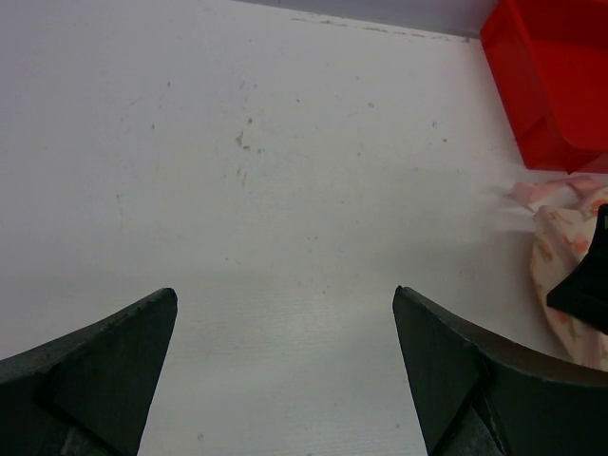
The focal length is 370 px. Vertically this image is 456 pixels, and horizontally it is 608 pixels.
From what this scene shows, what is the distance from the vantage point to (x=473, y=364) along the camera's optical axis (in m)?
0.082

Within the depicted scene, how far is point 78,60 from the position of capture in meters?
0.418

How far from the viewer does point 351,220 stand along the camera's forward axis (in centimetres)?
40.8

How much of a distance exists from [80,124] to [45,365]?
388mm

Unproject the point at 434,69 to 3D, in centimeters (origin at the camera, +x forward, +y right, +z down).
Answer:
(53.9, 18.2, -23.6)

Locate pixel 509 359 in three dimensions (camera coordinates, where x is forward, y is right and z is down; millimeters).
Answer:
(78, 43, 27)

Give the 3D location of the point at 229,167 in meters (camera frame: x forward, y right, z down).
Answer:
(0.402, -0.088, -0.069)

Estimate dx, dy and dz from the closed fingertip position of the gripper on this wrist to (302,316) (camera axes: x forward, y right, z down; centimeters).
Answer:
(20.7, 0.1, 5.8)

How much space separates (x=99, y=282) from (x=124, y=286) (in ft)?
0.072

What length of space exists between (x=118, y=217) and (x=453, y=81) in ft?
1.578

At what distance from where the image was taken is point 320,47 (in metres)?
0.509

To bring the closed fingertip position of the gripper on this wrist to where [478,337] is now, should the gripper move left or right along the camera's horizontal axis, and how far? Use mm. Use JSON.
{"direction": "right", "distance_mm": 51}

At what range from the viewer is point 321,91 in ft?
1.558

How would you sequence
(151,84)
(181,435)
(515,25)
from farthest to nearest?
(515,25) > (151,84) > (181,435)

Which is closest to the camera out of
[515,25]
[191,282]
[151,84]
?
[191,282]

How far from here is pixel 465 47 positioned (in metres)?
0.575

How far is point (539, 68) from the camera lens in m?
0.471

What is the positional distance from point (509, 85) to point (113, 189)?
0.529 meters

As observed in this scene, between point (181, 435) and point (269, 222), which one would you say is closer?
point (181, 435)

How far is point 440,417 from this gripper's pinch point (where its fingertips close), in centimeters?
7.0

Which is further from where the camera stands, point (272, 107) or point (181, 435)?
point (272, 107)

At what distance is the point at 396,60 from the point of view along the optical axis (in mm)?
530

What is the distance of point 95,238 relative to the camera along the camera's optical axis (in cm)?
34.2

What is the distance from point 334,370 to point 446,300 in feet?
0.476

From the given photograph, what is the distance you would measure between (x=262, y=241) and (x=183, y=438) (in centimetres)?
18.4

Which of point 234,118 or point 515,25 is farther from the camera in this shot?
point 515,25

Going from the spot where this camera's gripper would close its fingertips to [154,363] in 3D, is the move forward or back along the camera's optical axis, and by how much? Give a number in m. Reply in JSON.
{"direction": "back", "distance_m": 0.024}
